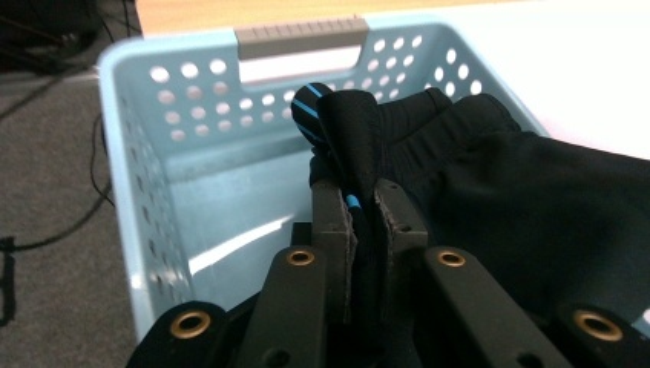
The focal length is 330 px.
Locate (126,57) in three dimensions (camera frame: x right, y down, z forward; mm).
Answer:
(-96, -61, 160)

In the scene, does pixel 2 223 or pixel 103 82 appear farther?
pixel 2 223

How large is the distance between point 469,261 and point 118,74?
17.4cm

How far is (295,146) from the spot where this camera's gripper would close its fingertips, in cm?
15.4

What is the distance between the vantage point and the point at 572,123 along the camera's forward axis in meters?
0.33

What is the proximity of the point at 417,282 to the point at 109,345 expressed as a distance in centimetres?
103.2

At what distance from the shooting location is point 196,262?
20.8cm

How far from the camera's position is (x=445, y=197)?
0.15 metres

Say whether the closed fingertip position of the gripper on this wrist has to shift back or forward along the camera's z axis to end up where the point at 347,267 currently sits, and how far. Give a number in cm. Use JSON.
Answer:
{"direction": "back", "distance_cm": 3.3}

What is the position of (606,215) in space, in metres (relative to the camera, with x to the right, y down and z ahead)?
(0.098, 0.011, 0.115)

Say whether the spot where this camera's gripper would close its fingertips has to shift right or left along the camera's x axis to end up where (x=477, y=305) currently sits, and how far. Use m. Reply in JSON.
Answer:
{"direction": "right", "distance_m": 0.017}

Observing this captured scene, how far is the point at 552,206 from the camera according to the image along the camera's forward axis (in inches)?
5.10

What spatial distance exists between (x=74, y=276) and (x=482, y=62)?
1.10 m

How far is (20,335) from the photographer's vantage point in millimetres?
823

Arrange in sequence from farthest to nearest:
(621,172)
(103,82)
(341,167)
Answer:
(103,82) → (621,172) → (341,167)

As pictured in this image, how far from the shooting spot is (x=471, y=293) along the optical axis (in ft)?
0.20

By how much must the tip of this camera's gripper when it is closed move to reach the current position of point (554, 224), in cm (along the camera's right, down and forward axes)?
(7.6, 0.8, 1.1)

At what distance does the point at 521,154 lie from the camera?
0.523 feet

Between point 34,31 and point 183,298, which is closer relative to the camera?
point 183,298

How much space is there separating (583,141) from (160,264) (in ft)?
1.23

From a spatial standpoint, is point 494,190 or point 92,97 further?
point 92,97

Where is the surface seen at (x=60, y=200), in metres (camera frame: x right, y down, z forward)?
(-0.799, 0.048, 0.995)

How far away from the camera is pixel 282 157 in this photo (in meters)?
0.26

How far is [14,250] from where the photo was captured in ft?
2.98

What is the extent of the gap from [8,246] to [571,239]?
1257 mm

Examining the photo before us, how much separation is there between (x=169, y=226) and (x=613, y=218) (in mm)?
199

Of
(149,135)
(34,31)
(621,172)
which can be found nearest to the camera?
(621,172)
